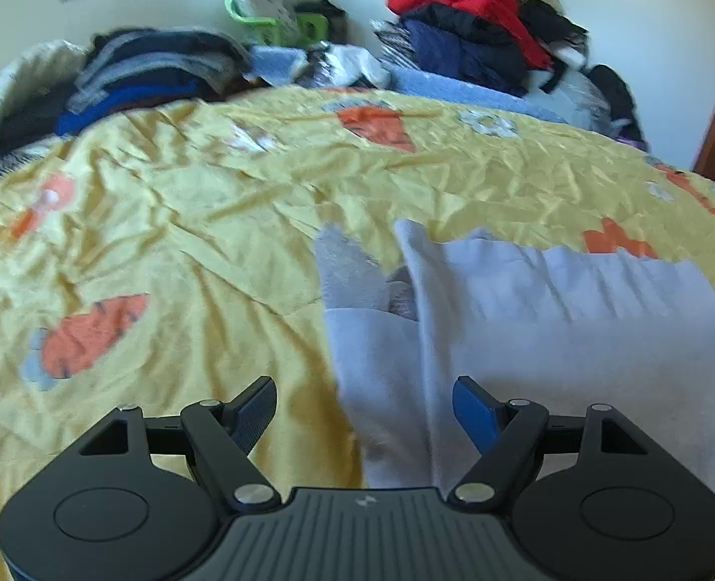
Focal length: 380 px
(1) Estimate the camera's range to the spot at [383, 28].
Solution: Roughly 49.3 inches.
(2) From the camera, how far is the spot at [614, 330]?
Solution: Roughly 8.3 inches.
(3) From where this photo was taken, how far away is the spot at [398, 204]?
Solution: Roughly 11.7 inches.
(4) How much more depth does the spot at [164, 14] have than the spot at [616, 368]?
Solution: Roughly 45.6 inches.
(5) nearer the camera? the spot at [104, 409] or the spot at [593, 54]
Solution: The spot at [104, 409].
